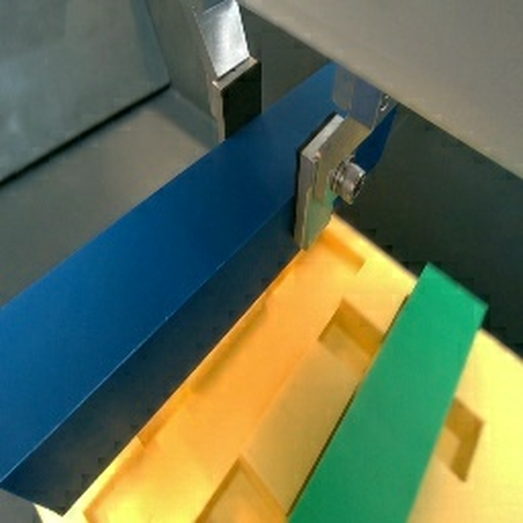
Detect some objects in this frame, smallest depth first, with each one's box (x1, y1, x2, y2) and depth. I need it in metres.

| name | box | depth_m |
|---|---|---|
| green rectangular block | [290, 266, 486, 523] | 0.139 |
| yellow plastic tray | [65, 219, 523, 523] | 0.176 |

